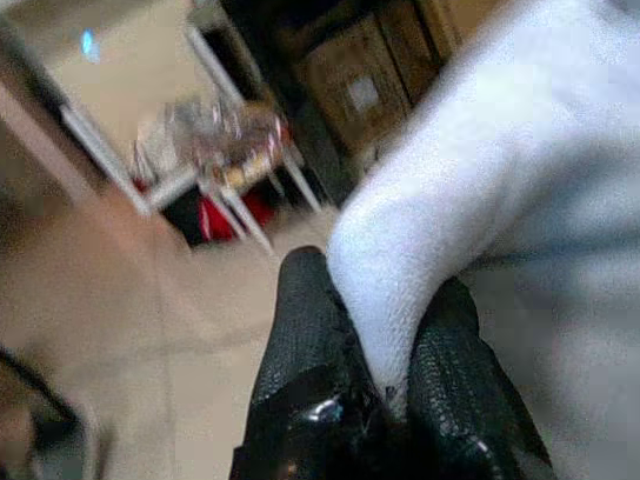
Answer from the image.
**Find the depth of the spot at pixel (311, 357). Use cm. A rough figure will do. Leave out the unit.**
6

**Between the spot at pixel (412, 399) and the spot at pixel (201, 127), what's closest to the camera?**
spot at pixel (412, 399)

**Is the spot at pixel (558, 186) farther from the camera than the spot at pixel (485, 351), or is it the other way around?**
spot at pixel (558, 186)

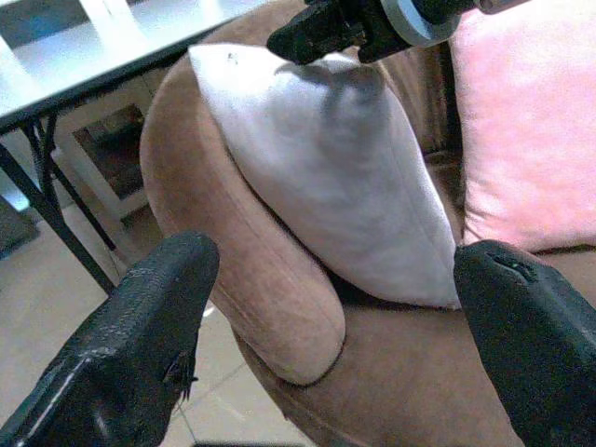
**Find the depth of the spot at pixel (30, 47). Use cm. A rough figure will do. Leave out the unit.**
92

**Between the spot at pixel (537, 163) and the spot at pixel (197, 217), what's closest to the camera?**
spot at pixel (197, 217)

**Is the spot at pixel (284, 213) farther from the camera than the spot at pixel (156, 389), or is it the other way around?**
spot at pixel (284, 213)

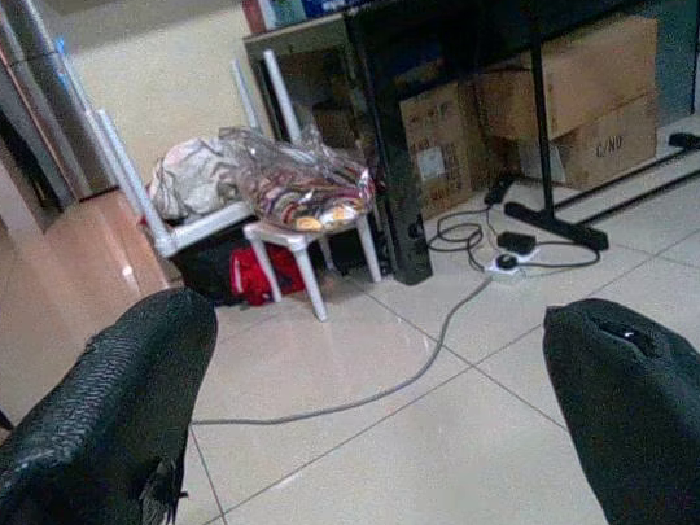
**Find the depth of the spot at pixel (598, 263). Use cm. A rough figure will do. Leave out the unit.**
123

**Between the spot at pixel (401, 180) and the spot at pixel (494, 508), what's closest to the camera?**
spot at pixel (494, 508)

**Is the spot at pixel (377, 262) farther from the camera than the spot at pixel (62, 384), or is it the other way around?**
spot at pixel (377, 262)

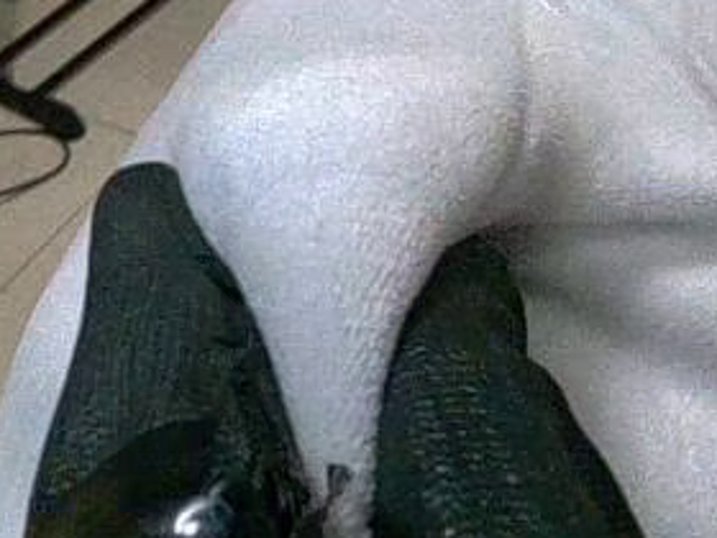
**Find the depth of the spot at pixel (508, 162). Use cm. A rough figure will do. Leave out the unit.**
8

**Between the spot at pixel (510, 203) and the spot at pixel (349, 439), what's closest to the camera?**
spot at pixel (349, 439)

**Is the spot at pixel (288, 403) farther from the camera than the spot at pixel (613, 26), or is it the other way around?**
spot at pixel (613, 26)

